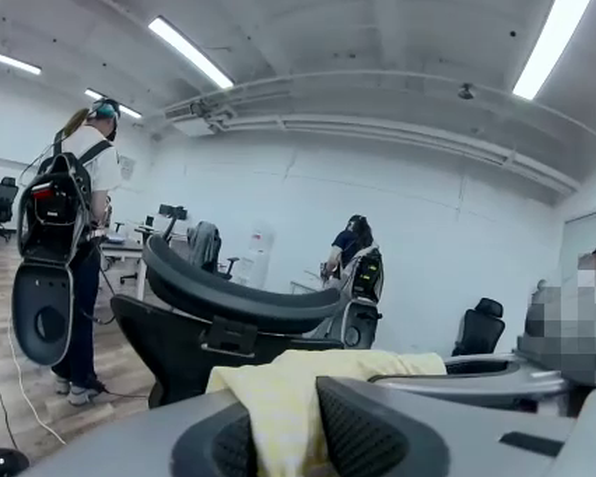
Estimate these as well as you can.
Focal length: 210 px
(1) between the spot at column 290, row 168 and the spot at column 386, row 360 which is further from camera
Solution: spot at column 290, row 168
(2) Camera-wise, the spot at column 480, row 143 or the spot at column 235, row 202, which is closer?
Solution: spot at column 480, row 143
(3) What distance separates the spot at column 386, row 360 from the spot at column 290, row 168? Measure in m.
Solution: 3.3
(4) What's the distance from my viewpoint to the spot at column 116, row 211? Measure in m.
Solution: 4.0
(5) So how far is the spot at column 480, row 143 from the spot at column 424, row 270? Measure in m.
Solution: 1.6
